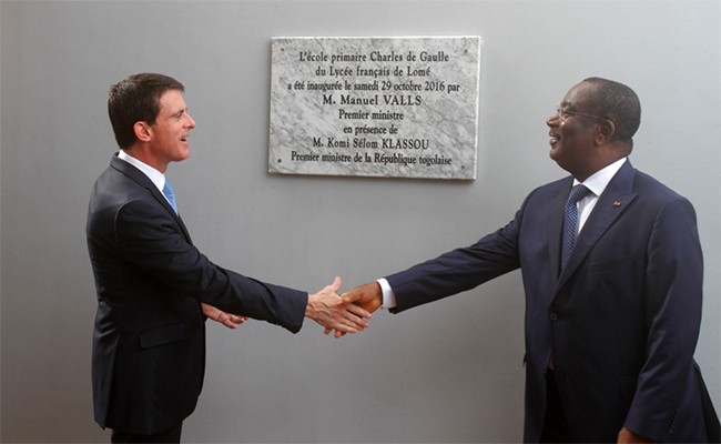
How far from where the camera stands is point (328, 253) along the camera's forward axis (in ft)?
9.96

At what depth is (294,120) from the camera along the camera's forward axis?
9.89 feet

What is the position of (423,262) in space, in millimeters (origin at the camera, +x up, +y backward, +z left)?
(-156, -2846, -242)

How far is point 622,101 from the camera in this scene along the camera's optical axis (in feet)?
7.49

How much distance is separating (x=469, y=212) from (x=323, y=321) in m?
0.74

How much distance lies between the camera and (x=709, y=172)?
8.89 feet

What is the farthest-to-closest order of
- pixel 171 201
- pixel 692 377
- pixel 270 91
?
pixel 270 91
pixel 171 201
pixel 692 377

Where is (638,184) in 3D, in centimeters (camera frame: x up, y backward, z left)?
(11, -223, -84)

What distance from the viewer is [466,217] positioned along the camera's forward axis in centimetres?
292

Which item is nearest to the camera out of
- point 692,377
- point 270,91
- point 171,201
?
point 692,377

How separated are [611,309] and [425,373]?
1013 millimetres

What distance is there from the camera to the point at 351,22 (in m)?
2.97

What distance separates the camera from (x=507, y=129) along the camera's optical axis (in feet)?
9.37

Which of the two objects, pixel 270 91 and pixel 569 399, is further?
pixel 270 91

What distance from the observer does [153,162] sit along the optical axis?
2.42m

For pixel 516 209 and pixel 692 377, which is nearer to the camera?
pixel 692 377

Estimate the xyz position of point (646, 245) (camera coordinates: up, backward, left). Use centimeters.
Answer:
(-7, -213, -82)

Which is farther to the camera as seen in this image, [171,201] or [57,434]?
[57,434]

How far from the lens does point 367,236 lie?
9.84ft

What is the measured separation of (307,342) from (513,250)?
0.98 m

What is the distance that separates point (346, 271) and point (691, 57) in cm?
154

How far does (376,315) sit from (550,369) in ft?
2.93

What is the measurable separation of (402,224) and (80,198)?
1438 millimetres
